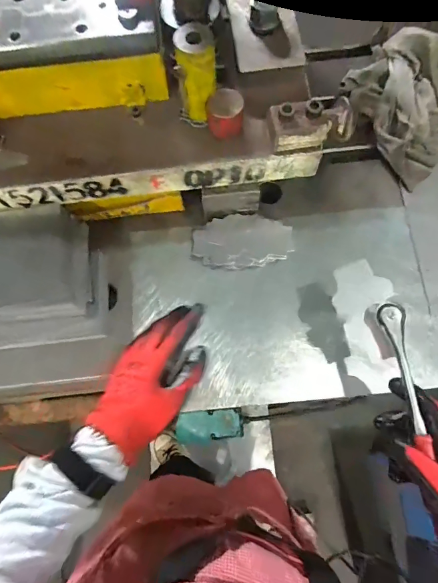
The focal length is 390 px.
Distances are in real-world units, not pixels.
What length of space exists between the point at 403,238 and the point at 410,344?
0.15 metres

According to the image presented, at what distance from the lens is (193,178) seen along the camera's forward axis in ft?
1.54

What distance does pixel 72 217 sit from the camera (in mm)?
506

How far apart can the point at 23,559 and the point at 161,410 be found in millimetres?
150

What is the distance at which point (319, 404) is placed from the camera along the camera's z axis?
1.29 metres

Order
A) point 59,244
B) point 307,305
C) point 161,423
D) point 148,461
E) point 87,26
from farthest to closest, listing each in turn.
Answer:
point 148,461 > point 307,305 > point 59,244 > point 87,26 > point 161,423

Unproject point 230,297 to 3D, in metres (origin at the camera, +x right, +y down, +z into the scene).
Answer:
(0.016, 0.008, 0.540)

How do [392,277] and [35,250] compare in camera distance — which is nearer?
[35,250]

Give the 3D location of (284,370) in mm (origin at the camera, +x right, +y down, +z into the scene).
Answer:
(86, 104, 509)

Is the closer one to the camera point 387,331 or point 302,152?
point 387,331

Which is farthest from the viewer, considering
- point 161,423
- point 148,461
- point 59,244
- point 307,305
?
point 148,461

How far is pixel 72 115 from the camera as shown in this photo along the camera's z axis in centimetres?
47.5

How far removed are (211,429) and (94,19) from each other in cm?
105.1

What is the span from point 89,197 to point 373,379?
428 millimetres

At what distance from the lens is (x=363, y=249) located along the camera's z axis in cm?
56.5

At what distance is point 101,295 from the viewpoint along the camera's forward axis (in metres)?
0.53

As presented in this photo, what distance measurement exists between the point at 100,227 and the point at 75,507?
0.37 meters

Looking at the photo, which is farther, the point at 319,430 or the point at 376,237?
the point at 319,430

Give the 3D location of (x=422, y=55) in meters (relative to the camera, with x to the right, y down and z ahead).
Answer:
(0.301, -0.350, 0.571)

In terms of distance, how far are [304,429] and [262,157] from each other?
3.491 feet

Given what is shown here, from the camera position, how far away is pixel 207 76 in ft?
1.36

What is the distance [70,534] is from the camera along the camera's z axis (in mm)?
322

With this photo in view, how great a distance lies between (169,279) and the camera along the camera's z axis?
55.5 cm
